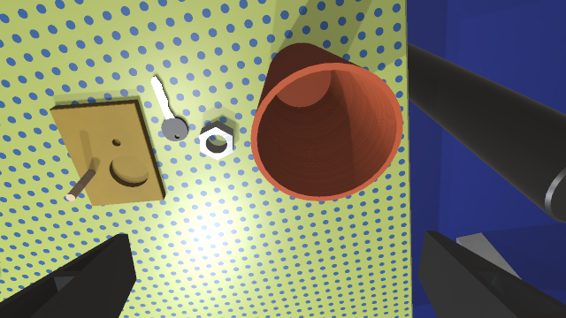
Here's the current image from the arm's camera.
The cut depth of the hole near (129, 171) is 0.6 centimeters.
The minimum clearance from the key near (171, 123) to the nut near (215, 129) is 1.1 centimeters.
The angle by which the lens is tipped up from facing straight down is 30 deg.
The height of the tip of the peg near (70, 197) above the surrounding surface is 3.5 centimeters.
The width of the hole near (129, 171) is 3.1 centimeters.
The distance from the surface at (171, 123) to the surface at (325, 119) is 12.1 centimeters.
